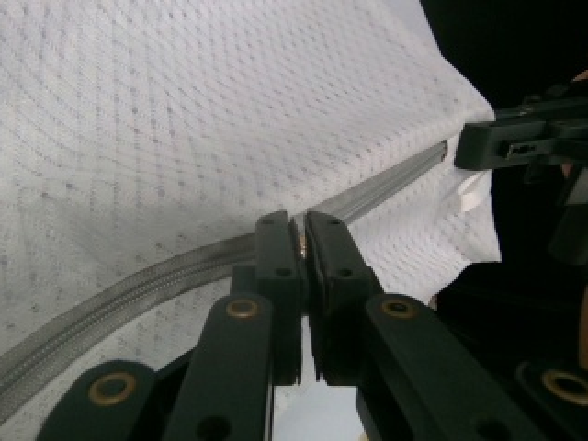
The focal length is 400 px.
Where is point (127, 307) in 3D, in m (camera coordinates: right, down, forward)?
(-0.042, 0.022, 0.098)

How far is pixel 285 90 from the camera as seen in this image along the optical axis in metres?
0.184

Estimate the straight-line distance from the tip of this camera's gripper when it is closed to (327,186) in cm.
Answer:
5.2

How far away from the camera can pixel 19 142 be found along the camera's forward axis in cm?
9.3

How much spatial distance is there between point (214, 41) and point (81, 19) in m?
0.054

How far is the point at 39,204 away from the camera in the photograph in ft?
0.303

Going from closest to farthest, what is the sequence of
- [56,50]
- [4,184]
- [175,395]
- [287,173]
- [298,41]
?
1. [175,395]
2. [4,184]
3. [56,50]
4. [287,173]
5. [298,41]

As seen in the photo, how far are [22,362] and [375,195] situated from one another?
0.152m

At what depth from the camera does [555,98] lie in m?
0.240

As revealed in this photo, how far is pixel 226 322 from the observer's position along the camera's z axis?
2.61 inches

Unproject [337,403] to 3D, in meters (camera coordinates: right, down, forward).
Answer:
(0.020, 0.089, 0.195)

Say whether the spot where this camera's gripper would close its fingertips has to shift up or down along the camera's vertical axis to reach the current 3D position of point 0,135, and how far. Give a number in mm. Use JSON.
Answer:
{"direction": "up", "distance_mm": 23}

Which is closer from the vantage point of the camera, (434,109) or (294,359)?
(294,359)

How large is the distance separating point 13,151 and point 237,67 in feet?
0.339

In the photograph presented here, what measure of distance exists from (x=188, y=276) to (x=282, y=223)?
33 millimetres

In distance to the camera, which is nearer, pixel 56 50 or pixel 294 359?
pixel 294 359

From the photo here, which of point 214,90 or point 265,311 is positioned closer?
point 265,311

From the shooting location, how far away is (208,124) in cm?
14.7

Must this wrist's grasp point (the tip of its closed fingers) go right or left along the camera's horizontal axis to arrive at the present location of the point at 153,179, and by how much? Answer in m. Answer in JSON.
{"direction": "left", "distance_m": 0.042}

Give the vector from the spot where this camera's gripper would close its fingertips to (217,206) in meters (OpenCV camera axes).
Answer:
(-0.024, -0.006, 0.010)

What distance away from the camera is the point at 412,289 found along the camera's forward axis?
0.732 ft

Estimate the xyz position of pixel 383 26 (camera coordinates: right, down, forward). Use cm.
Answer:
(5.0, -10.9, 22.9)

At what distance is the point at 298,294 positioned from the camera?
7.9 centimetres

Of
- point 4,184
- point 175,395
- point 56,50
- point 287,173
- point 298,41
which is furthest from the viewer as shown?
point 298,41

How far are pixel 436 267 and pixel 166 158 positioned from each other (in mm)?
168

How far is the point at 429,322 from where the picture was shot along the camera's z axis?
6.7cm

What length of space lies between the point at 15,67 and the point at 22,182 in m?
0.044
